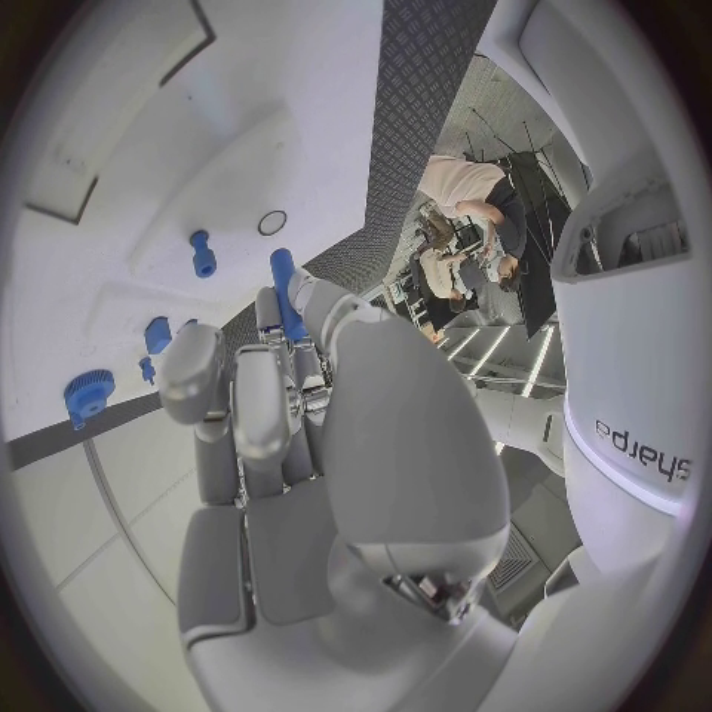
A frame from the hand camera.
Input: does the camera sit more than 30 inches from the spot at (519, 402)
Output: No.
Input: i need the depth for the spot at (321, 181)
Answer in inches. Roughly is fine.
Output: 5 inches.
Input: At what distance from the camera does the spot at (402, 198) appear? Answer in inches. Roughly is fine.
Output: 8 inches.
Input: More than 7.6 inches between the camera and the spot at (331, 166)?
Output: No.
